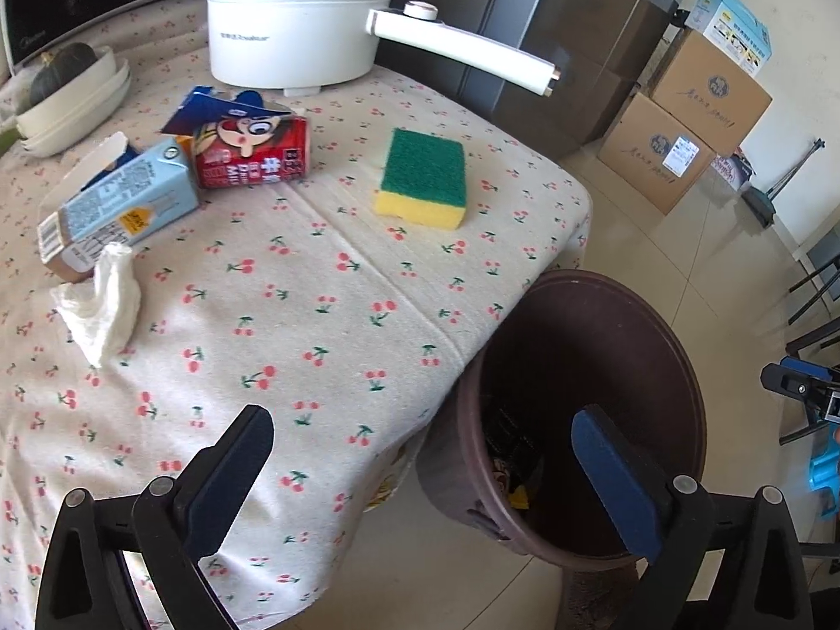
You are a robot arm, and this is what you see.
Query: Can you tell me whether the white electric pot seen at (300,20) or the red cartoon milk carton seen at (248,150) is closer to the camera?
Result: Closer: the red cartoon milk carton
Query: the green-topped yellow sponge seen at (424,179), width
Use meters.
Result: Somewhere near 0.059 m.
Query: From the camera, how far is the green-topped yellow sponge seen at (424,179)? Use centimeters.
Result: Roughly 23.9 cm.
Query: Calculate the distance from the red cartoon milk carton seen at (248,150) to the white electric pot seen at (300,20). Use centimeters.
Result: About 18.1 cm apart.
